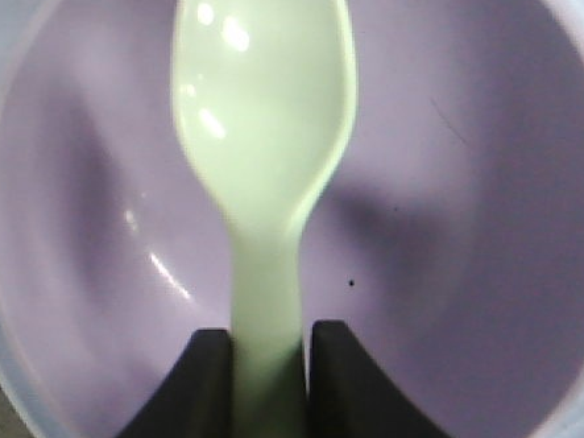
Q: Depth of point <140, 224> from the viewer?
A: 17.8 centimetres
Q: Depth of point <377, 325> from the viewer?
A: 17.5 centimetres
Q: Can you tell me whether point <197, 205> or point <78, 67> is closer to the camera?
A: point <78, 67>
Q: From this vantage point, how far off is point <161, 115>?
A: 17.5 centimetres
Q: For this image, determine the depth of point <578, 21>.
A: 17.5 centimetres
Q: What depth does the camera see point <381, 106> at?
A: 17.7 centimetres
Q: If I drew a straight line from point <78, 67> to point <161, 115>, how long would it be?
A: 2.6 centimetres
